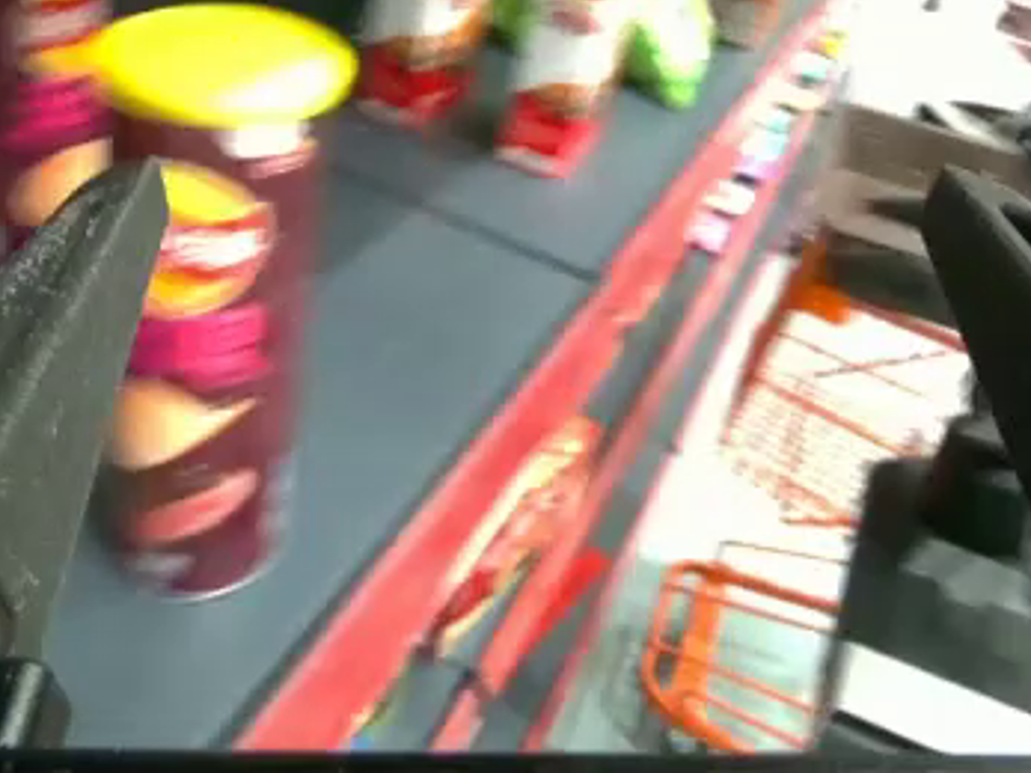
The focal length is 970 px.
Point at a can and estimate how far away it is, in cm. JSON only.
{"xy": [221, 72], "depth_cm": 29.1}
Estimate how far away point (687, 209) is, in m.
0.79
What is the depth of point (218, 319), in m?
0.29
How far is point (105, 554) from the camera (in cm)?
37.8
